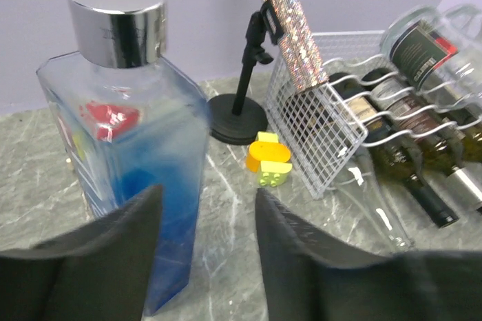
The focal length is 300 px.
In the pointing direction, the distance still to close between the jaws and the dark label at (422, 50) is 31.6 centimeters.
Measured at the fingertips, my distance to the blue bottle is 6.0 centimeters.
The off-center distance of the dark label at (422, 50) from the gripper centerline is 29.9 centimeters to the right.
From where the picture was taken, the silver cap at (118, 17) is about 9.4 centimeters away.
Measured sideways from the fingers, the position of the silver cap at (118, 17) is 2.6 centimeters to the left.
